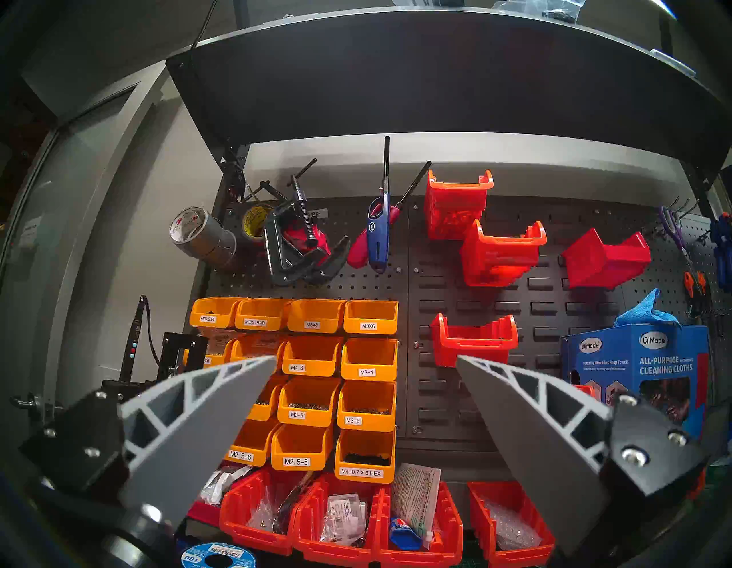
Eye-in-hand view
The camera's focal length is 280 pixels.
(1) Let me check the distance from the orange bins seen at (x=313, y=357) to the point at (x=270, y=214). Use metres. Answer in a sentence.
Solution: The point at (x=270, y=214) lies at a distance from the orange bins seen at (x=313, y=357) of about 0.274 metres.
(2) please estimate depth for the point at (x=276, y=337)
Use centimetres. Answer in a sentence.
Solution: Looking through the camera, the point at (x=276, y=337) is about 51.6 centimetres away.
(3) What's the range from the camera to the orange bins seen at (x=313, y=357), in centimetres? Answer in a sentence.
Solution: The range from the camera to the orange bins seen at (x=313, y=357) is 49.4 centimetres.
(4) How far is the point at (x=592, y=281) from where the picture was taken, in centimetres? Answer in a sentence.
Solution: From the lens, the point at (x=592, y=281) is about 47.3 centimetres away.
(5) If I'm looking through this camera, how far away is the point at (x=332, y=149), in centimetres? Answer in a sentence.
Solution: The range from the camera to the point at (x=332, y=149) is 84.3 centimetres.
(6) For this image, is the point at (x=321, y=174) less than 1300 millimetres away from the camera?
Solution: yes
